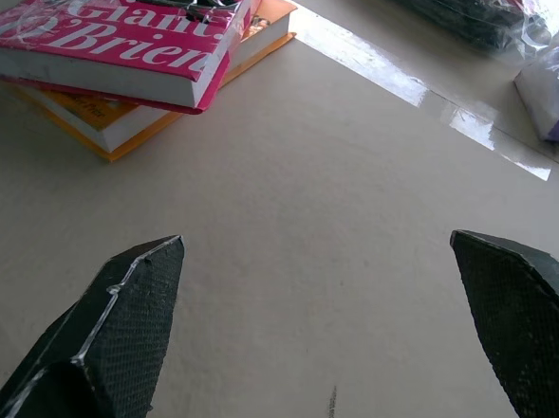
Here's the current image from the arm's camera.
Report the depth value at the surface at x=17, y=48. 21.5 cm
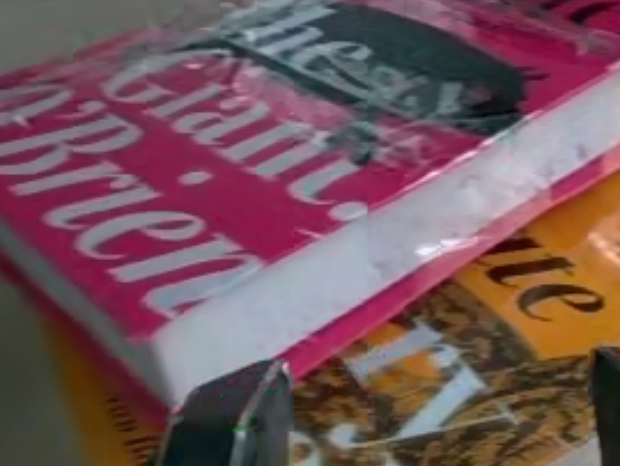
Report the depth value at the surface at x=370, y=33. 24.3 cm
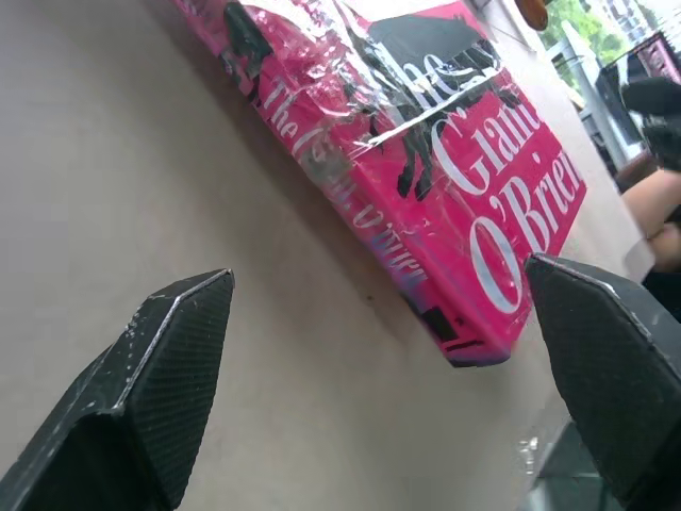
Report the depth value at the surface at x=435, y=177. 18.2 cm
